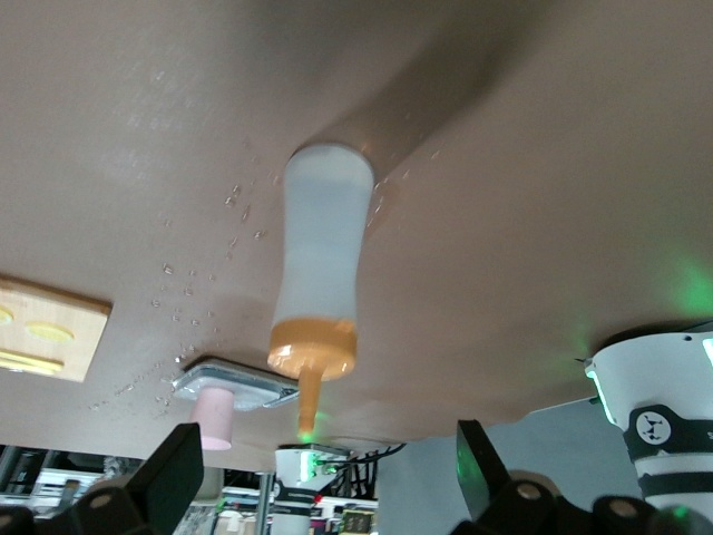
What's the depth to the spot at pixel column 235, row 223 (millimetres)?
About 405 mm
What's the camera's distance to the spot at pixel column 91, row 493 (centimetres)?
About 10.6 cm
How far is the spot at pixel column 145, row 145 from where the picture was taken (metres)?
About 0.328 m
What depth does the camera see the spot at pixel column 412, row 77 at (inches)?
About 10.8 in
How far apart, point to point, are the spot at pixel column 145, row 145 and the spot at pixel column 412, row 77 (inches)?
About 8.2 in
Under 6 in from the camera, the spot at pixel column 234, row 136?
No
